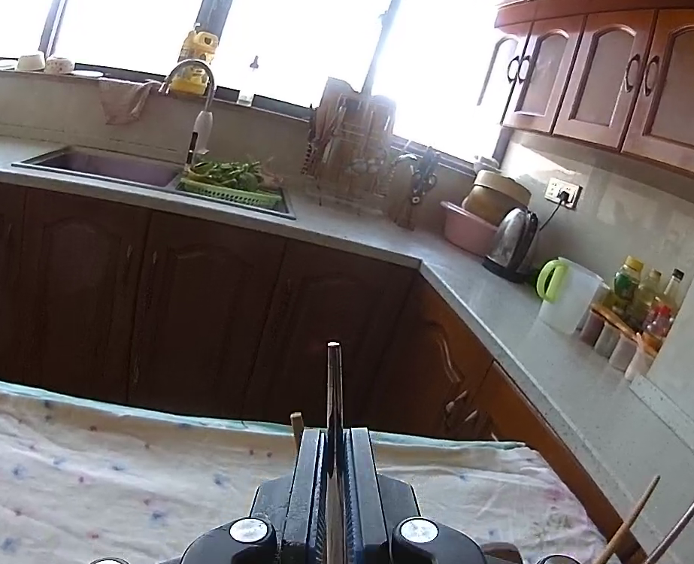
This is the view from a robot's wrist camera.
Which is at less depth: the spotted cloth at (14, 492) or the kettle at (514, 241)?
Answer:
The nearer one is the spotted cloth.
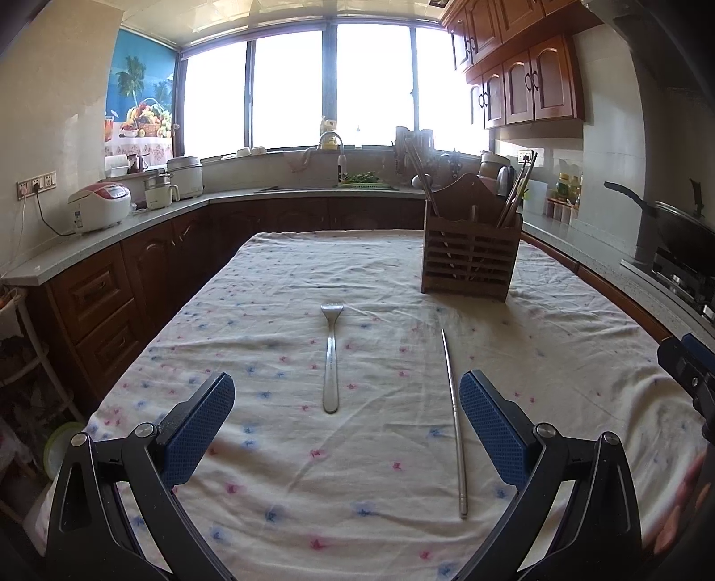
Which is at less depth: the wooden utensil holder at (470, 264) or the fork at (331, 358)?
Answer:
The nearer one is the fork.
